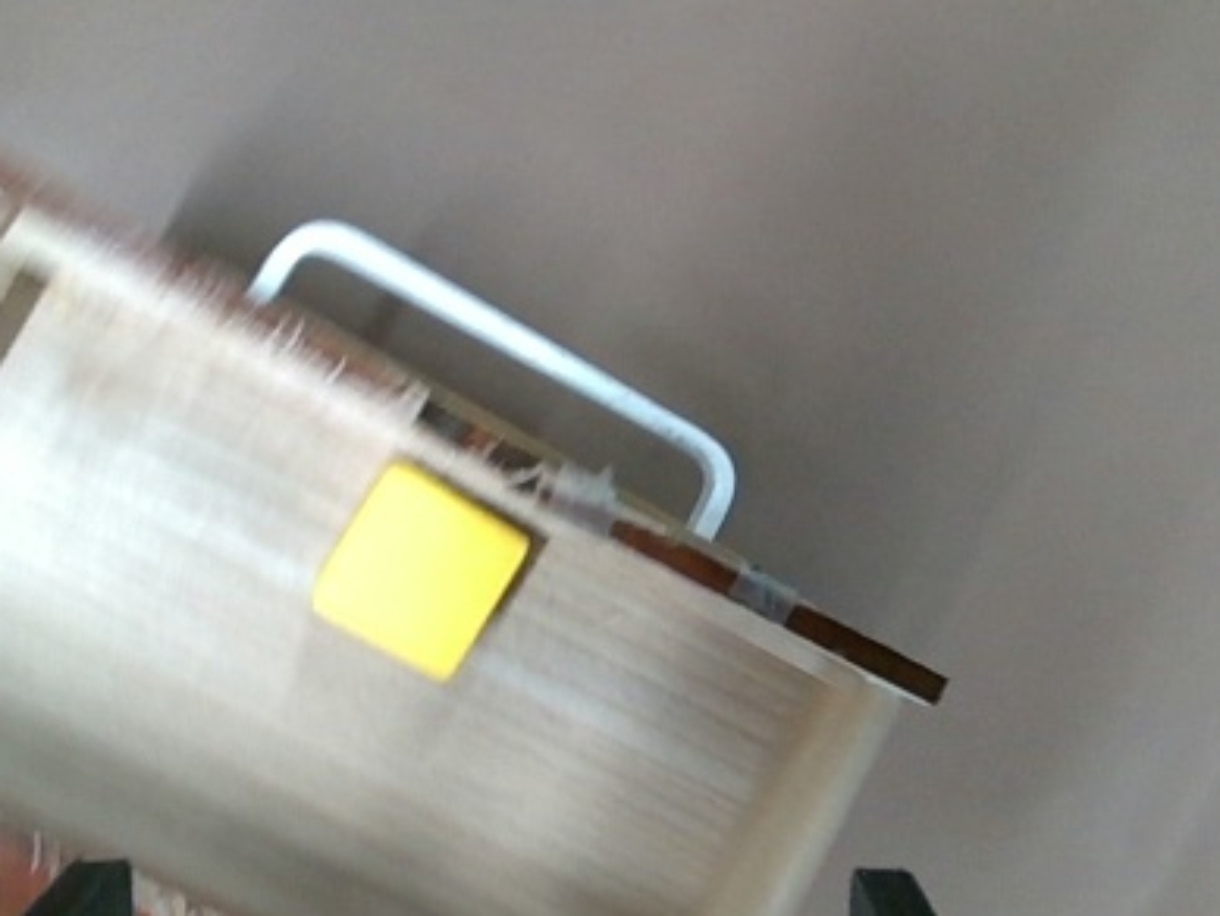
Question: Is a right pan the correct fix for the handle being off-centre?
Answer: no

Question: If the photo is trimmed a little at a time from the top, which of the handle or the yellow block at column 424, row 563 gets cut off first?
Answer: the handle

Question: Is the handle more or less of a hazard to an arm working on the right side of the view than to one on the left?
Answer: less

